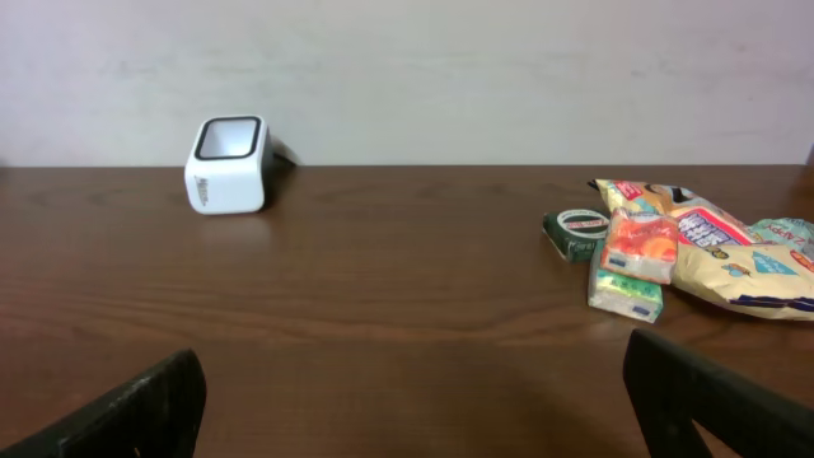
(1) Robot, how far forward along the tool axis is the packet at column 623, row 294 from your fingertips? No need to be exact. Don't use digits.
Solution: eight inches
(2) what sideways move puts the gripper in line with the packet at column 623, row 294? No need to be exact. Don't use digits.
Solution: seven inches to the right
